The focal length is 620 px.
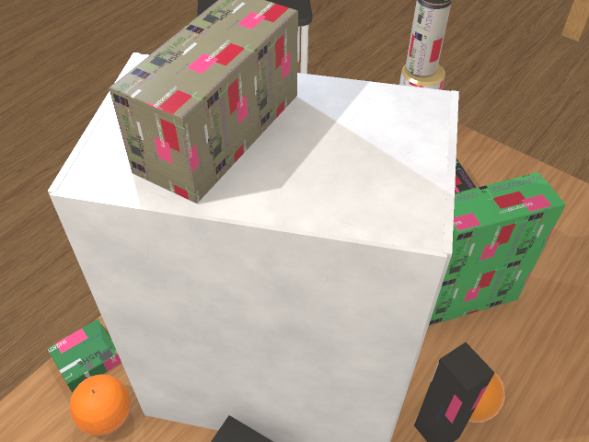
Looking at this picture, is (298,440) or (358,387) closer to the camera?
(358,387)

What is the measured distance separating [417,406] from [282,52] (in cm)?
55.3

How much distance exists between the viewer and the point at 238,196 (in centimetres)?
51.3

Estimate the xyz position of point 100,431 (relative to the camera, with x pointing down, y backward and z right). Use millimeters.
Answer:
(272, -800, -251)

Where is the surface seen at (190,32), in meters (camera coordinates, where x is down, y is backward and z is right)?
(-0.154, -0.506, -0.085)

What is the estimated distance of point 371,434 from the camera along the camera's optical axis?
2.456 feet

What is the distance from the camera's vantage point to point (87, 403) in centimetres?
79.1

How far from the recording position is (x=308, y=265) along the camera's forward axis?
517mm

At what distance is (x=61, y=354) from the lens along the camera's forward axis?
2.897 feet

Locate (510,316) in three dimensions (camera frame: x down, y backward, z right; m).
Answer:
(0.146, -0.963, 0.332)

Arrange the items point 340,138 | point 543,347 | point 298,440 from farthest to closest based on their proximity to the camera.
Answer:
point 543,347, point 298,440, point 340,138

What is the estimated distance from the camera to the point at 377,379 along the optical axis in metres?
0.642

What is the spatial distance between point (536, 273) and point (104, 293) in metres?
0.705

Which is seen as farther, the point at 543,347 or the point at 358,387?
the point at 543,347

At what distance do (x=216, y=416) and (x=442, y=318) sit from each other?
1.209 ft

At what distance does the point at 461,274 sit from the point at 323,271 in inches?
15.83

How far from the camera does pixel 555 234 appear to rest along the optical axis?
42.11 inches

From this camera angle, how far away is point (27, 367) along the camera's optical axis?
1.907 metres

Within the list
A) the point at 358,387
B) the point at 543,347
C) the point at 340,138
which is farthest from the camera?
the point at 543,347

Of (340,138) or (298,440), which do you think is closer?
(340,138)

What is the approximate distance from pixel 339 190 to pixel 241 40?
0.474 ft

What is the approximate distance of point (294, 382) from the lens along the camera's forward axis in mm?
686

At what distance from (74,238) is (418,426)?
53.0 cm
